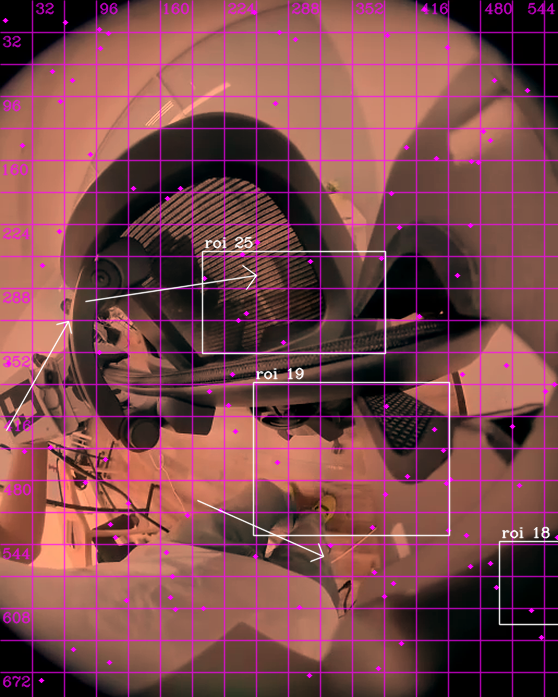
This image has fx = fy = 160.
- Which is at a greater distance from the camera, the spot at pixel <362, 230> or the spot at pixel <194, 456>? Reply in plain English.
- I think the spot at pixel <194, 456>.
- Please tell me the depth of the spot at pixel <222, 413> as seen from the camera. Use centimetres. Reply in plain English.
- About 125.1 centimeters.
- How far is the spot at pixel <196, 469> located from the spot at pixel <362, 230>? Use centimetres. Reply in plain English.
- The distance is about 189.8 centimeters.
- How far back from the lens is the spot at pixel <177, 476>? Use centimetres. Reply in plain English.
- Around 106.4 centimeters.
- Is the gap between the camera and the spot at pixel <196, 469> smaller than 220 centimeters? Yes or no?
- yes
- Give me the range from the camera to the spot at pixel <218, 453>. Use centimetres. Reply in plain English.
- Looks like 106.8 centimeters.
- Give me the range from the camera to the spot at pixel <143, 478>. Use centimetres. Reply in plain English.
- Maybe 115.7 centimeters.
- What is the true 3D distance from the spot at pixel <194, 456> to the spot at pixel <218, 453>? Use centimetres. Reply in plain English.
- Around 25.2 centimeters.
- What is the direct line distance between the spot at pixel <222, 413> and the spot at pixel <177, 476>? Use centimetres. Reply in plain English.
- I'd say 70.8 centimeters.
